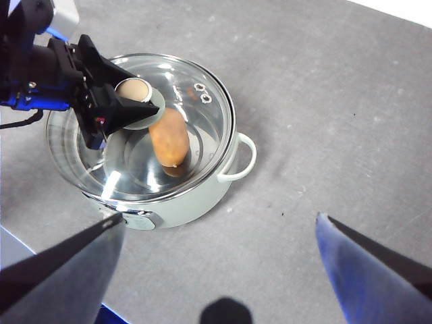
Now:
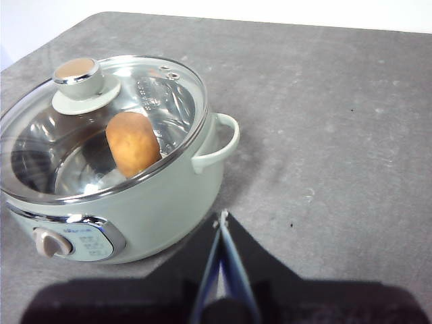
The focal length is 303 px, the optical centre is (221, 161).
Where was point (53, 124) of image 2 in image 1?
hidden
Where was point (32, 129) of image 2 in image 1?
hidden
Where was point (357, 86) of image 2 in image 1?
[366, 88]
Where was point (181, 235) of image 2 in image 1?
[201, 214]
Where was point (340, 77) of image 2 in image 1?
[354, 74]
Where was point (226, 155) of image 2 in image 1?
[244, 174]
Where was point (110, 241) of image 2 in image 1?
[154, 223]
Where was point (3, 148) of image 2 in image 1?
[70, 138]
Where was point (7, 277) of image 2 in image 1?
[68, 222]
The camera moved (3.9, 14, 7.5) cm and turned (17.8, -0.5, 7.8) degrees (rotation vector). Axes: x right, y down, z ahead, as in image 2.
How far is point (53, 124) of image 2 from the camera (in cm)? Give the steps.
In image 1: hidden, so can't triangulate
Estimated depth ≈ 38.7 cm
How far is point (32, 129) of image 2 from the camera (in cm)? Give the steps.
In image 1: hidden, so can't triangulate
Estimated depth ≈ 37.1 cm
